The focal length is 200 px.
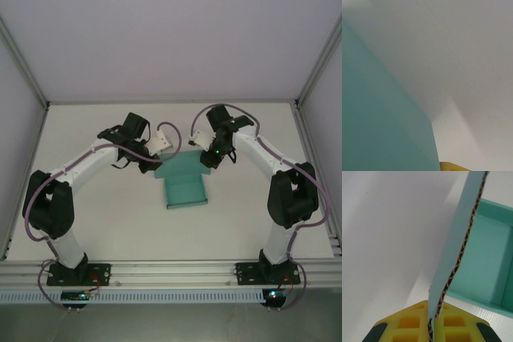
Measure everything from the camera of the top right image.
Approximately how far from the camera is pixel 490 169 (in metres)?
0.198

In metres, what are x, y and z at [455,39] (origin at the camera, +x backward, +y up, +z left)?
(-0.193, 0.044, -0.027)

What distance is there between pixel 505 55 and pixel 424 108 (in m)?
0.095

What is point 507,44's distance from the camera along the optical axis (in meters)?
0.190

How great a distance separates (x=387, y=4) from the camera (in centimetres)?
19.5

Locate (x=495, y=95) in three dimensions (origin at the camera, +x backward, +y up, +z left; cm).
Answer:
(-19.4, -1.0, -6.7)

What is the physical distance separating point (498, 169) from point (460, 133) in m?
0.055

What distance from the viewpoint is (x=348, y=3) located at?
0.198 meters

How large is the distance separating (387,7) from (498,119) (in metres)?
0.154

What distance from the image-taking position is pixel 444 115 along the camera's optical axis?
19.8 centimetres

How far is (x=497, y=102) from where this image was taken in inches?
7.63

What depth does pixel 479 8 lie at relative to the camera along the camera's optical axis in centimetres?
19.0

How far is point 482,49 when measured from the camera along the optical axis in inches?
7.56

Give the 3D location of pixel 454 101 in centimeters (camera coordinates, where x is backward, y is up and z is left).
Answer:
(-19.7, -1.6, -2.7)

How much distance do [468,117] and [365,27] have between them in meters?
0.135

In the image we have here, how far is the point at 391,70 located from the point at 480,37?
0.092 meters

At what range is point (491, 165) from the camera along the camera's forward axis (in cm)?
19.8
